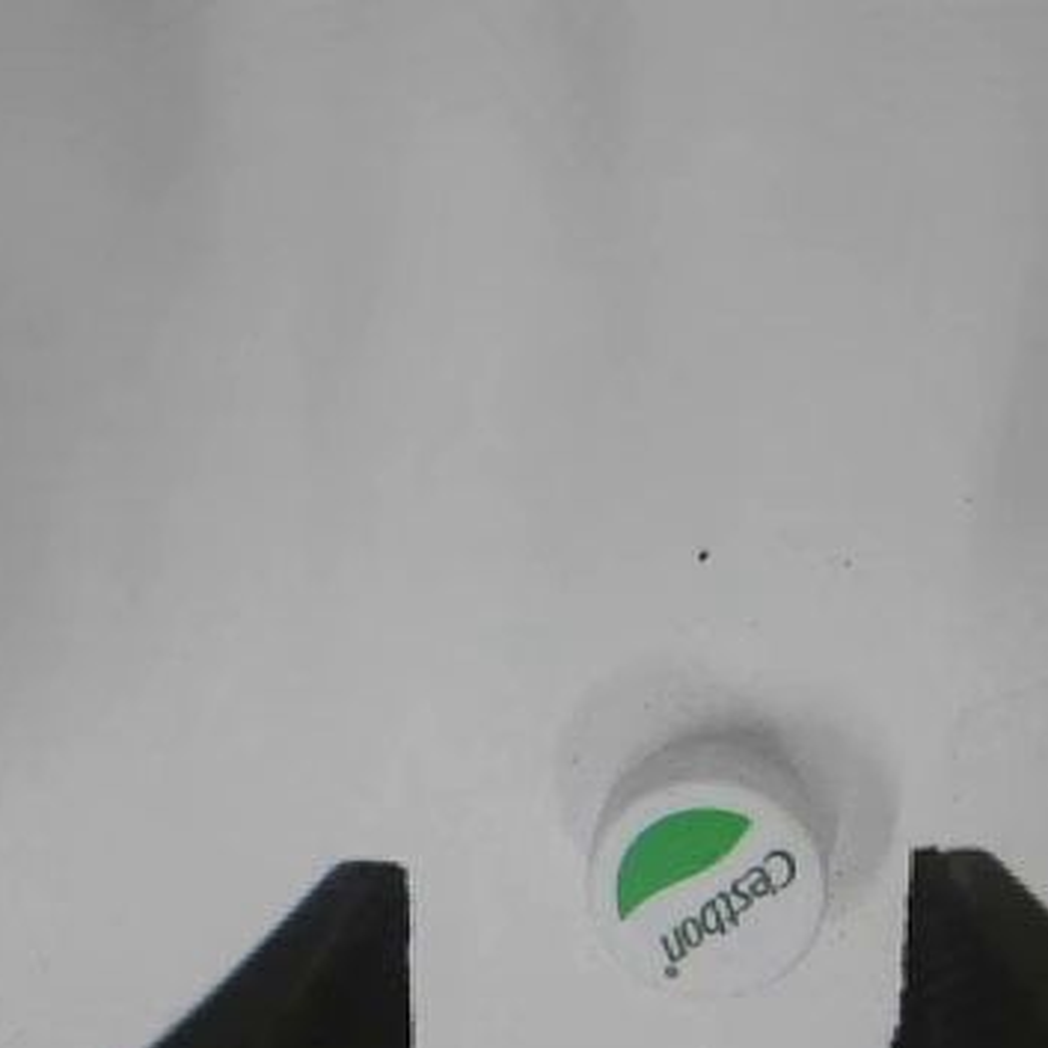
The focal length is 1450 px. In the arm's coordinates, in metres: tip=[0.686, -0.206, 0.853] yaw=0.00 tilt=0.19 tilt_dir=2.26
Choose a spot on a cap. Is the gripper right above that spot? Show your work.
Cap: pixel (716, 868)
Where the gripper would land: (714, 710)
Error right in the image ≈ 0.001 m
Error up in the image ≈ -0.017 m
Image right, in the arm's axes = (cos(yaw), sin(yaw)) = (cos(0.00), sin(0.00)) = (1.000, 0.000)
Image up, in the arm's axes = (-sin(yaw), cos(yaw)) = (0.000, 1.000)
Move = error right · image right + error up · image up = 0.001 · (1.000, 0.000) + (-0.017) · (0.000, 1.000) = (0.001, -0.017) m
Target = tip + move = (0.686, -0.206) + (0.001, -0.017) = (0.687, -0.223) m
Length of the move = √(0.001² + (-0.017)²) = 0.017 m
Lined up (within 0.02 m)? 0.017 < 0.02, so yes
